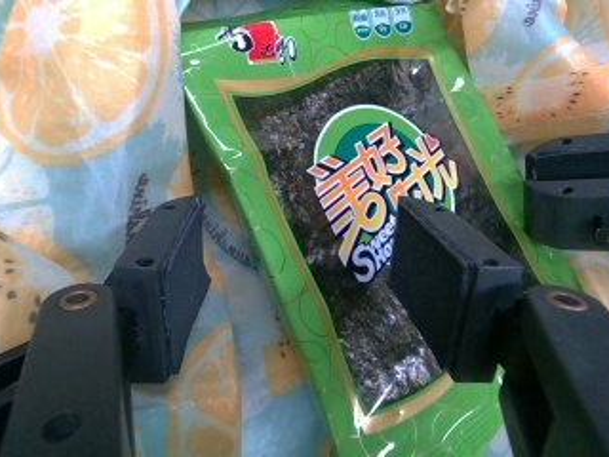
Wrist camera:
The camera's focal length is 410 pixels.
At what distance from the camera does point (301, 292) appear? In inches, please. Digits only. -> 4
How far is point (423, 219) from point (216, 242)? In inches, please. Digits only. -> 2
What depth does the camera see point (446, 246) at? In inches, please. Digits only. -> 3
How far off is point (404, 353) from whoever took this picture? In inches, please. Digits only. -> 5
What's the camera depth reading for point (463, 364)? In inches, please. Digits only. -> 3
